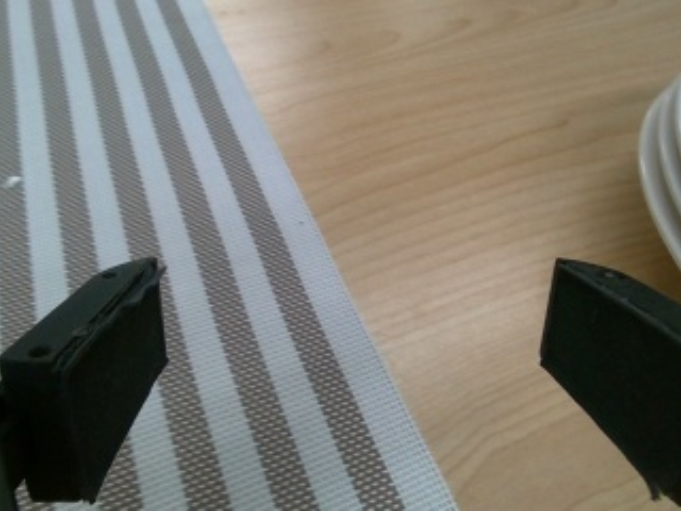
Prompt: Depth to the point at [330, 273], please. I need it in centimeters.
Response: 17.3

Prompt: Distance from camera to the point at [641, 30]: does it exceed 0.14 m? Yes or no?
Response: Yes.

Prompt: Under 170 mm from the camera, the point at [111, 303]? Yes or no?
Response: Yes.

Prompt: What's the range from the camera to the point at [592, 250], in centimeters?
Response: 19.4

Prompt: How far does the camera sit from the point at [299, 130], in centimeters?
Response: 21.4

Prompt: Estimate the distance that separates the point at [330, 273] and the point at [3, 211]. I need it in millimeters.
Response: 129

